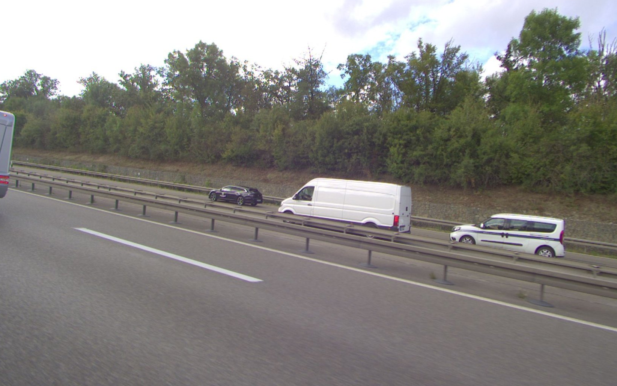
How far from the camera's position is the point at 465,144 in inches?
1072

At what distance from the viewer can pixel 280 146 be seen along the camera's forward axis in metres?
36.7

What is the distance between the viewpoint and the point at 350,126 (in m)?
32.4

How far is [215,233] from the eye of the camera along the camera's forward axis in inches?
499

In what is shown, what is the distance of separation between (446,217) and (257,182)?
1740 centimetres

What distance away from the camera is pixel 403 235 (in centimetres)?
1366

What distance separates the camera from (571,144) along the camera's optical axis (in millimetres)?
24601

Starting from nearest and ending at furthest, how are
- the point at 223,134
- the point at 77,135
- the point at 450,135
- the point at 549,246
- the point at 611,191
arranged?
the point at 549,246 < the point at 611,191 < the point at 450,135 < the point at 223,134 < the point at 77,135

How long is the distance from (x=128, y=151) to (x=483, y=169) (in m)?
45.0

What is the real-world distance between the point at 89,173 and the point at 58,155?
1388 cm

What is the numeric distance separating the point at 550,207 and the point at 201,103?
45.7 metres

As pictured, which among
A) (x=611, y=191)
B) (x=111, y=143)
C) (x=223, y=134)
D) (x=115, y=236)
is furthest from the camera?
(x=111, y=143)

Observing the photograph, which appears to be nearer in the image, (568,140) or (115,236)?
(115,236)

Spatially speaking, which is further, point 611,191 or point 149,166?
point 149,166

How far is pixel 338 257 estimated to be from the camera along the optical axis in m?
10.7

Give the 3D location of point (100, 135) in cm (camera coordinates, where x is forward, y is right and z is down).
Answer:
(5326, -2986, -782)

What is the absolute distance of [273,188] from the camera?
3396 cm

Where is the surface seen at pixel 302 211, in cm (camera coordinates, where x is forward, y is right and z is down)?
(1839, -30, 90)

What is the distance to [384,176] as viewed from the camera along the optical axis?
31.2m

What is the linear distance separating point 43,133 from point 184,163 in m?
36.0

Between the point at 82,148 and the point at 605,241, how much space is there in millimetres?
61578

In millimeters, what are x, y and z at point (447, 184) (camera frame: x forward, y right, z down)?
(28151, 10565, -610)

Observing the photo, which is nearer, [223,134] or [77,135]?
[223,134]
